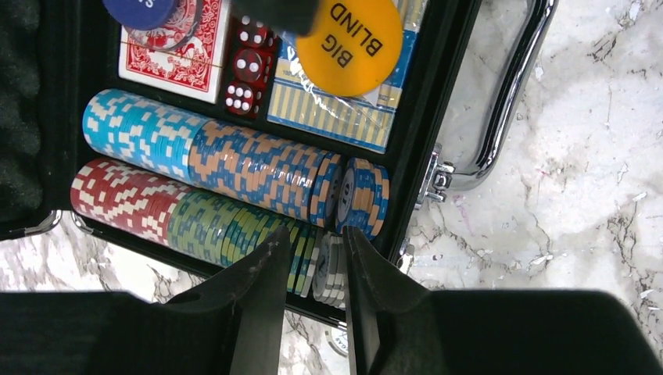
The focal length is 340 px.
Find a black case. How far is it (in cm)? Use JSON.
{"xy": [79, 31], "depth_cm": 17.9}
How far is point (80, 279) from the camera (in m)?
0.280
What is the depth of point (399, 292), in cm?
7.7
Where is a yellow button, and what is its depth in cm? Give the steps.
Location: (349, 52)
Edges: (296, 48), (401, 48)
Apparent size = 401 - 296 = 105 px
True size ≈ 4.8 cm
Depth = focal length · true size / apparent size = 340 · 4.8 / 105 = 15.5 cm
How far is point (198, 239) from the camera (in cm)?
18.4
